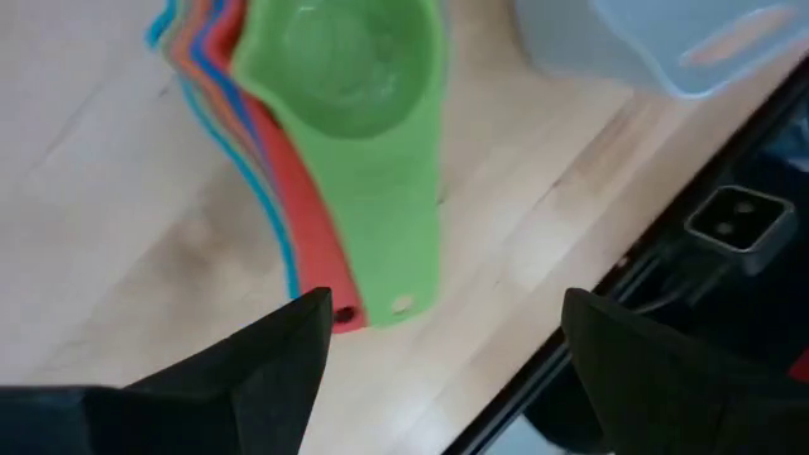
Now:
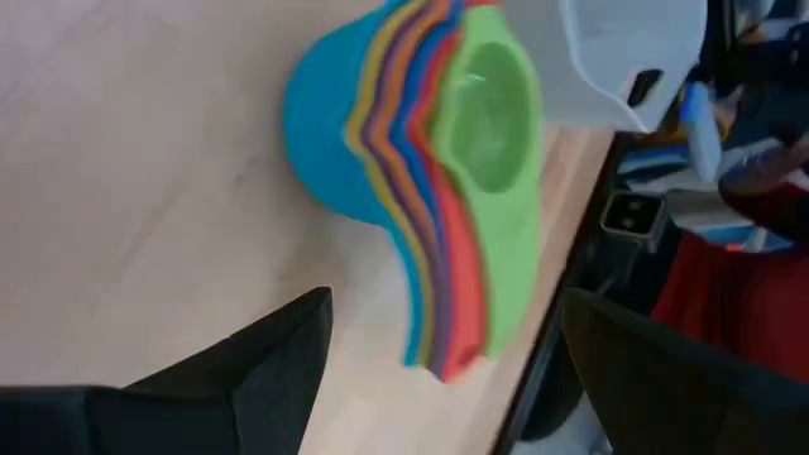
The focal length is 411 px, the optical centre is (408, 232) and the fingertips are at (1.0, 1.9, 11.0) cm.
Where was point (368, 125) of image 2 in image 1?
[174, 40]
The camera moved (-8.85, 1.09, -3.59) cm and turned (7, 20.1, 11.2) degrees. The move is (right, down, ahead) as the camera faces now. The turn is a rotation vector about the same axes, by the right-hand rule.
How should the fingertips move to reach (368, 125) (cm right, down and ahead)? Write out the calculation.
In image 1: (174, 40)
Lens distortion: small
Corrected for the turn = (174, 40) rotated by (-7, -20.1, -11.2) degrees = (-99, 122)
Shift in x = -99 - 368 = -467 px
Pixels from centre = -99 - 408 = -507 px
Depth = (focal length * move right - pixels from centre * move ahead) / shift = (411 * (-8.85) - (-507) * (-3.59)) / (-467) = (-3637.35 - 1820.13) / (-467) = -5457.48 / (-467) = 11.7 cm
Right of the camera = (x - centre x) * depth / focal length = (368 - 408) * 11.7 / 411 = -1.1 cm
Down from the camera = (y - centre y) * depth / focal length = (125 - 232) * 11.7 / 411 = -3.0 cm
From the fingertips = (right, down, depth) - fingertips = (-1.1, -3.0, 11.7) - (1.0, 1.9, 11.0) = (-2.1, -4.9, 0.7) cm
Between the fingers? no
